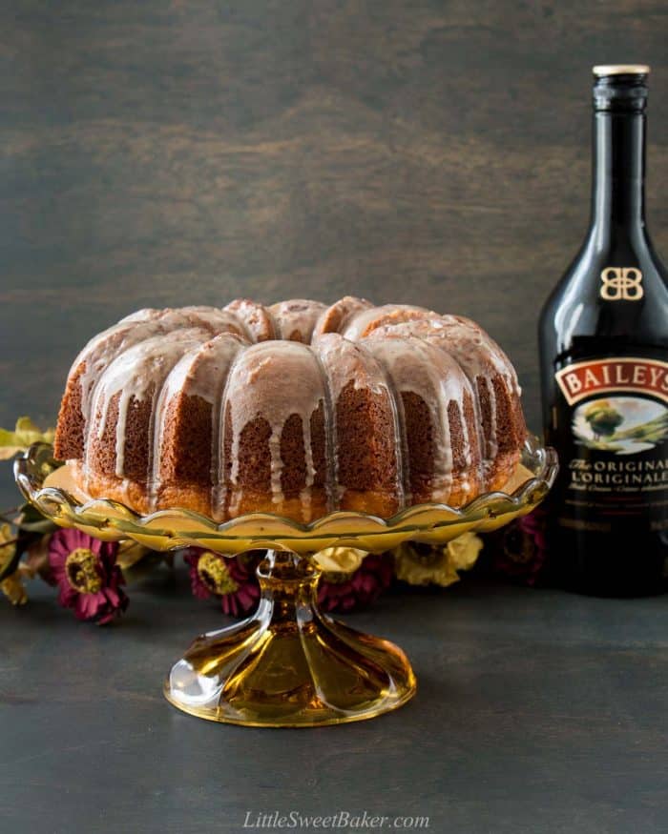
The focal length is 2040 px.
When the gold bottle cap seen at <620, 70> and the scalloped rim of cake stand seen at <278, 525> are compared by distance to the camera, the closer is the scalloped rim of cake stand.
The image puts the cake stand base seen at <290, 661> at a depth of 42.6 in.
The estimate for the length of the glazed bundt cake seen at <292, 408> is 9.0 in.
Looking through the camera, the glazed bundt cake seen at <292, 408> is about 39.1 in away.
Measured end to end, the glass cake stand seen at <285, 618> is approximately 10.6 in.
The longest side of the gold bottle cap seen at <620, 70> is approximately 1.3 in.
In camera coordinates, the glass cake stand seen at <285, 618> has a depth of 43.7 in.
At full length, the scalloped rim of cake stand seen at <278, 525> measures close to 9.6 in.
